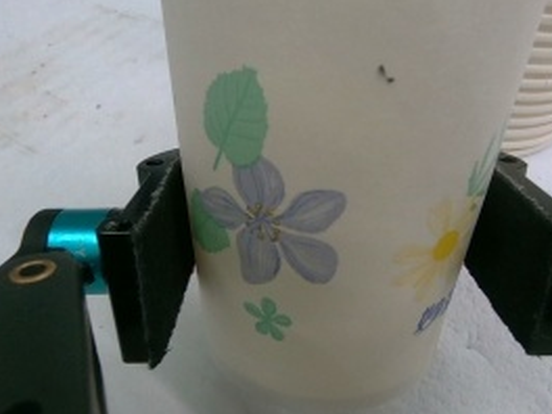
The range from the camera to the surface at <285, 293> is 7.8 cm.
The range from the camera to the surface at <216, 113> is 6.7 cm.
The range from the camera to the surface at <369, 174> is 6.3 cm.
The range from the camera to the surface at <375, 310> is 7.7 cm.
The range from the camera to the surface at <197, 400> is 11.6 cm.
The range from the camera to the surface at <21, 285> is 6.3 cm.
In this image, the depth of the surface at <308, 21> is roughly 5.4 cm.
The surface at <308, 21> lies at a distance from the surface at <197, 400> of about 9.8 cm.
